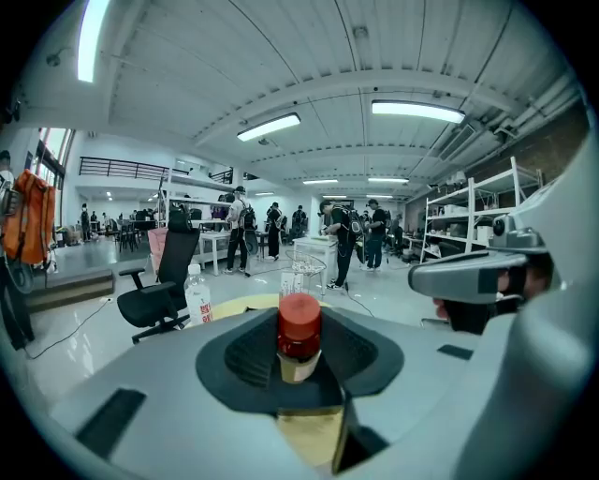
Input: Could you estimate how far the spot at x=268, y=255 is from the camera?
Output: 4.1 m
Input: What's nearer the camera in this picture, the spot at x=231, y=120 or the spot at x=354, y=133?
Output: The spot at x=231, y=120
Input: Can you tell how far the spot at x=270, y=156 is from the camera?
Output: 3.6 m
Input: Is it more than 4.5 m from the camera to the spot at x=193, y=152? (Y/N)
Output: N
